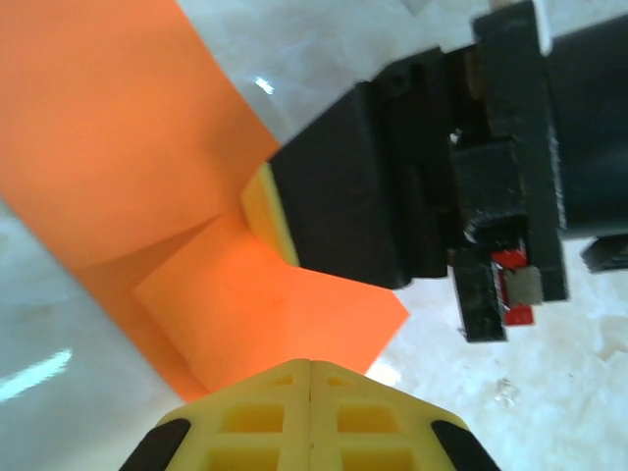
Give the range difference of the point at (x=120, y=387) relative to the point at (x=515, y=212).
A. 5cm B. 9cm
A. 5cm
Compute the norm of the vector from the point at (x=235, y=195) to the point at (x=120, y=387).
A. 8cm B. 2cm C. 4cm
A. 8cm
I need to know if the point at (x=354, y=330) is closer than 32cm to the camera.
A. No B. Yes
B. Yes
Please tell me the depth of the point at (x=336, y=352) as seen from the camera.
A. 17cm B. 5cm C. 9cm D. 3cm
A. 17cm
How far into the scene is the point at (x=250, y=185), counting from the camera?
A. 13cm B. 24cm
A. 13cm
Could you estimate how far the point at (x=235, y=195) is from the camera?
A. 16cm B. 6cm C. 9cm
A. 16cm
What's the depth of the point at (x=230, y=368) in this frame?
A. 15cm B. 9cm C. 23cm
A. 15cm
